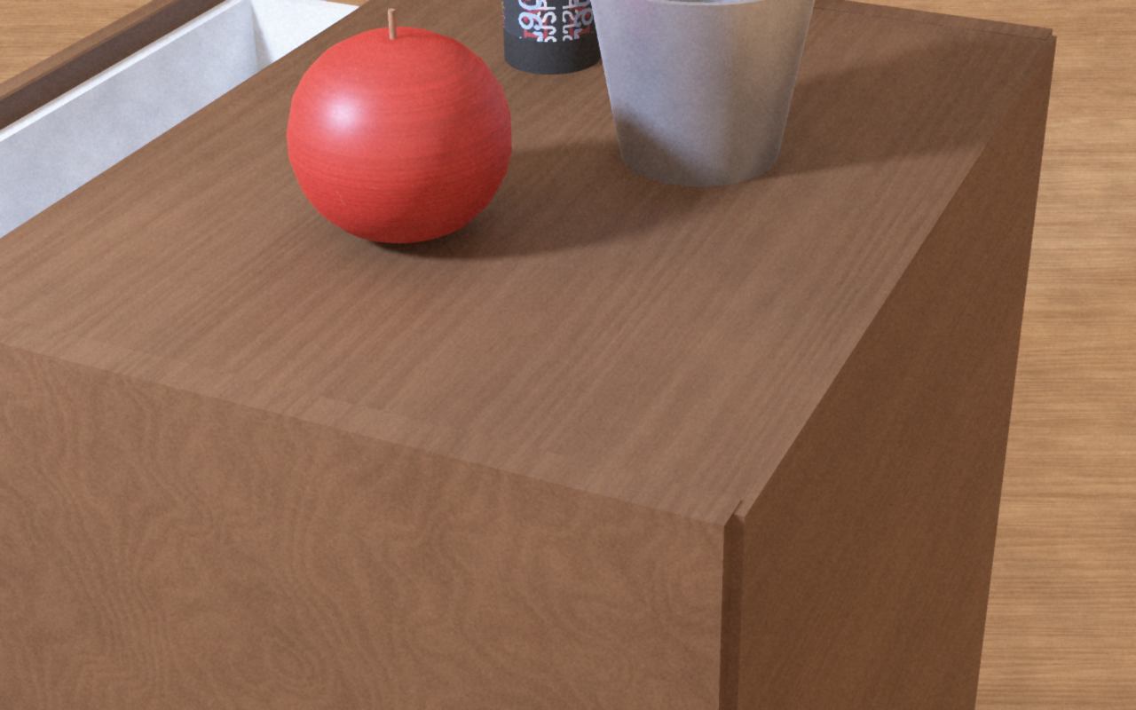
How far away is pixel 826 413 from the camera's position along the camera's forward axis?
58.5 centimetres

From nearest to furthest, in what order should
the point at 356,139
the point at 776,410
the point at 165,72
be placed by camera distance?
the point at 776,410 < the point at 356,139 < the point at 165,72

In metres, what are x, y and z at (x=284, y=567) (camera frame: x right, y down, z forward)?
(-0.092, 0.069, 0.605)

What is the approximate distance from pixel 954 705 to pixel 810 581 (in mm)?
379

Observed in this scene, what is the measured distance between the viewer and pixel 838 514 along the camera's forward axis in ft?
2.060

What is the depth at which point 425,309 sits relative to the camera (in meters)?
0.628

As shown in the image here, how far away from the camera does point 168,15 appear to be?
36.64 inches

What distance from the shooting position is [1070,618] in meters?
1.236

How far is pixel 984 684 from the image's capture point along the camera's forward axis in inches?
46.50

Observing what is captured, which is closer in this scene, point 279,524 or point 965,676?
point 279,524

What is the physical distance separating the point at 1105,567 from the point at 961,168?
64.5 cm

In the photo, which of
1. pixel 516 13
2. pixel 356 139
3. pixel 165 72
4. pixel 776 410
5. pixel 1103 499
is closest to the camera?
pixel 776 410

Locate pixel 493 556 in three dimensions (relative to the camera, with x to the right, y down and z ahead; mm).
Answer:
(-22, 61, 562)

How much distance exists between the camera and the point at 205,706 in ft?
2.158

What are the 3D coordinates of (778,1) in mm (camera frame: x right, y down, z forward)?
(74, -125, 662)

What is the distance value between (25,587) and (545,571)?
0.722 feet

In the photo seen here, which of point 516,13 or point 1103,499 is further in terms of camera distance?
point 1103,499

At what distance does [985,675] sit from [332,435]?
2.390ft

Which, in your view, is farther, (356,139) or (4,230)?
(4,230)

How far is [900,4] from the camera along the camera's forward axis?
2.218 metres

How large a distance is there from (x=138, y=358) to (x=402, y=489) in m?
0.103

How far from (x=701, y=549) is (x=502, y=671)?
0.306 feet

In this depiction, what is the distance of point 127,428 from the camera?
1.986ft
